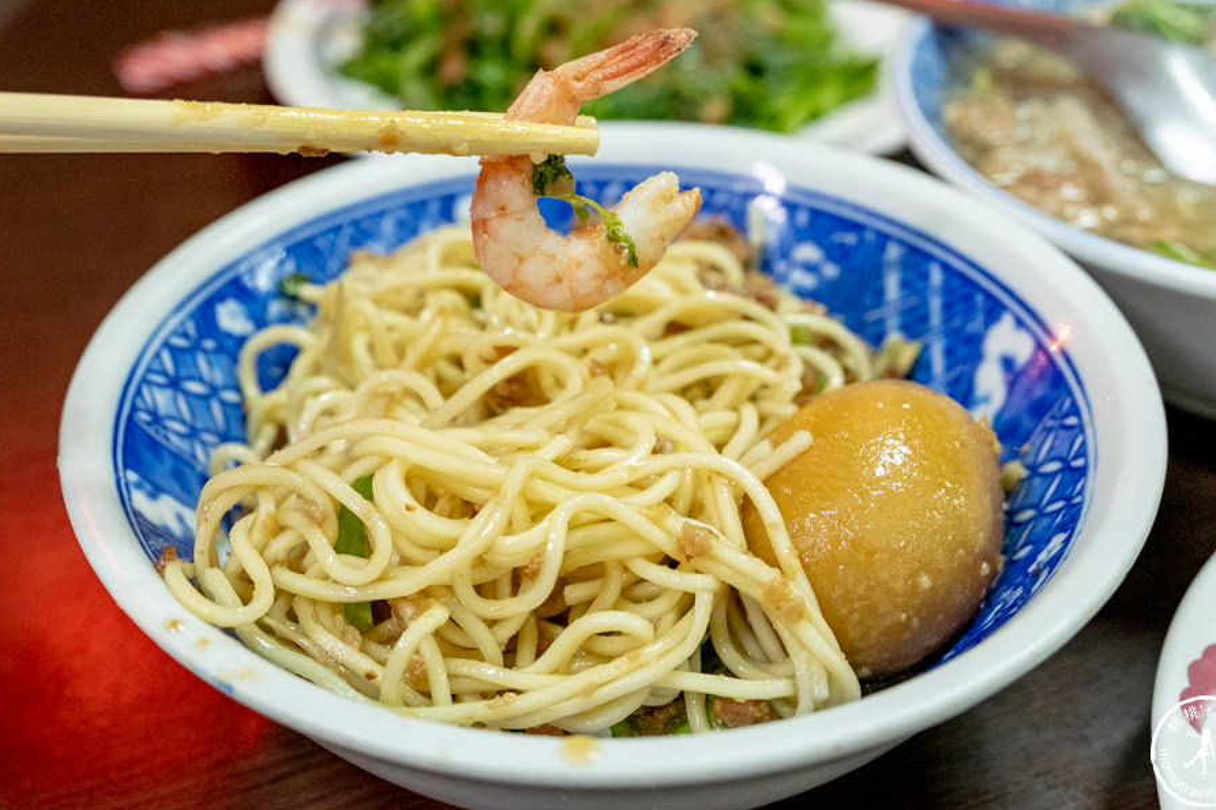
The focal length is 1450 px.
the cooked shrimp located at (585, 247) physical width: 34 mm
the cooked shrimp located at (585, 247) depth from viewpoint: 237 mm
